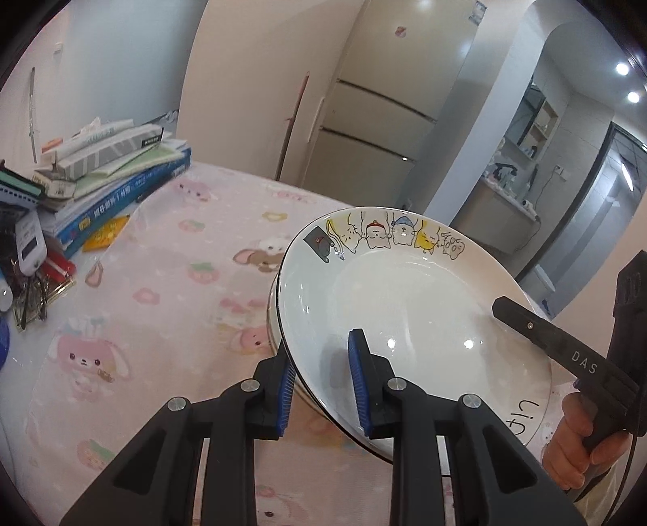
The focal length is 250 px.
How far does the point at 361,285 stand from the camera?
0.176 metres

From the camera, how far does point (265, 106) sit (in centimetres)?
126.1

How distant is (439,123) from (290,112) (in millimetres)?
986

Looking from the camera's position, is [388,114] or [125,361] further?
[388,114]

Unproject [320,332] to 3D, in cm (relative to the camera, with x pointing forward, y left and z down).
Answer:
(13.5, 0.2, 3.3)

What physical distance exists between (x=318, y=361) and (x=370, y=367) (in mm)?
35

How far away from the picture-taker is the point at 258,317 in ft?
0.708

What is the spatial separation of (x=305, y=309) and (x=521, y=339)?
181 millimetres

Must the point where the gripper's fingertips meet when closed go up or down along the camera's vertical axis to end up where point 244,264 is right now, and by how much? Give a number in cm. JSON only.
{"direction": "up", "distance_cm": 4.4}

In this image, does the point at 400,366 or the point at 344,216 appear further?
the point at 344,216

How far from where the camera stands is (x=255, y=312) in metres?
0.219

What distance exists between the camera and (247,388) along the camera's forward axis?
7.5 centimetres

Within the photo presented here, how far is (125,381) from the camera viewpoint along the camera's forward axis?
12.8 cm

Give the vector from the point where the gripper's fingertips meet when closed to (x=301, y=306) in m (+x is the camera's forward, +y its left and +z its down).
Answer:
(0.002, 0.011, -0.017)

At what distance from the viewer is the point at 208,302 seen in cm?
20.8

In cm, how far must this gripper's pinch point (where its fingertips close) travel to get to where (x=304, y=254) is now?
5.2

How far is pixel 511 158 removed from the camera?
1.509 meters

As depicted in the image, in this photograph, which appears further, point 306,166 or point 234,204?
point 306,166

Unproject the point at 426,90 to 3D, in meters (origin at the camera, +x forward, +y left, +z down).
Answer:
(0.853, -0.485, -0.852)

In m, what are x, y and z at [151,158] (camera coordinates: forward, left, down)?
(0.271, 0.252, -0.168)

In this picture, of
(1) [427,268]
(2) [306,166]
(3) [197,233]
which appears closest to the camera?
(1) [427,268]

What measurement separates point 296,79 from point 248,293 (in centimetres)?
148.1

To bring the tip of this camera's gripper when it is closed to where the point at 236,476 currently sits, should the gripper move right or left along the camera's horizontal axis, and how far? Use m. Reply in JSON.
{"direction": "left", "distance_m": 0.020}

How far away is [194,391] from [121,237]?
0.187 metres

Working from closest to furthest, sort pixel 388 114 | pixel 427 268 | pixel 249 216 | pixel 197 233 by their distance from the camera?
pixel 427 268, pixel 197 233, pixel 249 216, pixel 388 114

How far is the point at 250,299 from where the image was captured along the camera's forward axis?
226 mm

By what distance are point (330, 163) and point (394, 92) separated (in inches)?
18.68
